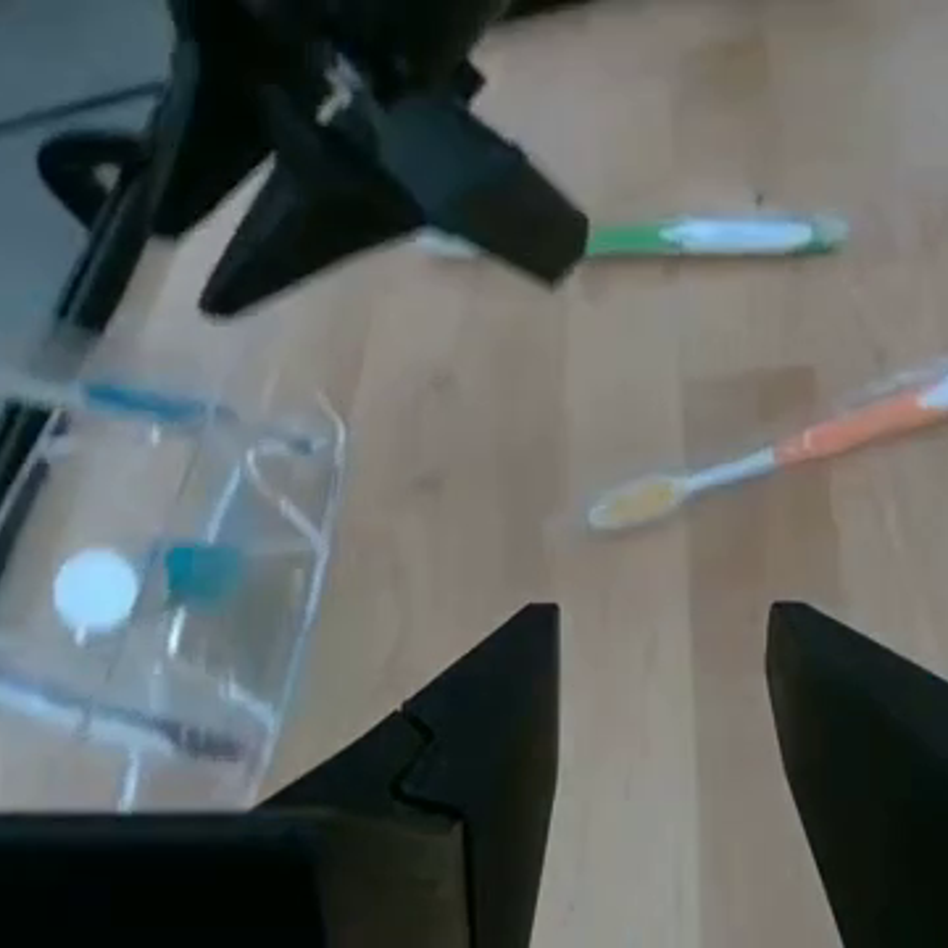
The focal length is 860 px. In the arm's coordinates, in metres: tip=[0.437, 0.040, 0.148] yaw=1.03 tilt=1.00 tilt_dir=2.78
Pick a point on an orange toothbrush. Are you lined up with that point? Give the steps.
Orange toothbrush: pixel (865, 409)
Where the gripper would land if lowered vertically: (771, 874)
Gap right in the picture ≈ 0.050 m
Gap up in the picture ≈ 0.142 m
Picture right, in the arm's axes = (cos(yaw), sin(yaw)) = (cos(1.03), sin(1.03)) = (0.515, 0.857)
Picture up, in the arm's axes = (-sin(yaw), cos(yaw)) = (-0.857, 0.515)
Move = gap right × picture right + gap up × picture up = 0.050 × (0.515, 0.857) + 0.142 × (-0.857, 0.515) = (-0.096, 0.116) m
Goal = tip + move = (0.437, 0.040) + (-0.096, 0.116) = (0.341, 0.156) m
Length of the move = √((-0.096)² + 0.116²) = 0.151 m
Lined up (within 0.02 m)? 0.151 ≥ 0.02, so no
